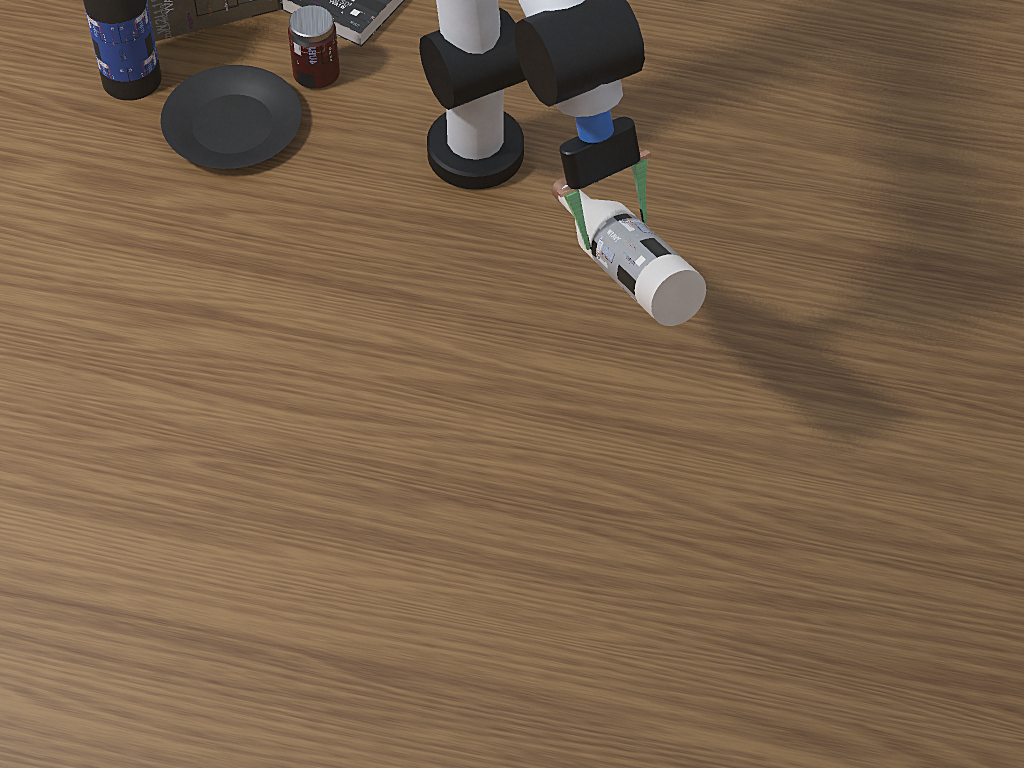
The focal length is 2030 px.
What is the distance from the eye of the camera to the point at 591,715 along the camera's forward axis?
7.879 feet

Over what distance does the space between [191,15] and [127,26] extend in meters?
0.188

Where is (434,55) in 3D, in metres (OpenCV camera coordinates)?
(-0.104, -0.441, 2.722)

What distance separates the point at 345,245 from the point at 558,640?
26.85 inches

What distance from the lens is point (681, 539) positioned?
2.543 meters

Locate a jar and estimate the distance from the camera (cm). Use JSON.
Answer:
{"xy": [313, 47], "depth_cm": 291.4}

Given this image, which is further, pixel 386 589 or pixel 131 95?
pixel 131 95

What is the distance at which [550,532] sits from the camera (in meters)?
2.548

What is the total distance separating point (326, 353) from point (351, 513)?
0.837 feet

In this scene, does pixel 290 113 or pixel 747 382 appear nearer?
pixel 747 382

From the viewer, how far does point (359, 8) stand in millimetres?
3049

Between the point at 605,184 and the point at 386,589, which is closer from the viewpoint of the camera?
the point at 386,589

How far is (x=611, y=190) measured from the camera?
2.878 m

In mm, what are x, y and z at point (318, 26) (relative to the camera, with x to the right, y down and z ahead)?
(-278, -513, 2910)

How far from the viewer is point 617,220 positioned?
249.8 centimetres

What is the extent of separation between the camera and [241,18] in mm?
3071

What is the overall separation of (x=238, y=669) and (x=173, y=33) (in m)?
1.078

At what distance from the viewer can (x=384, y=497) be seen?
101.47 inches
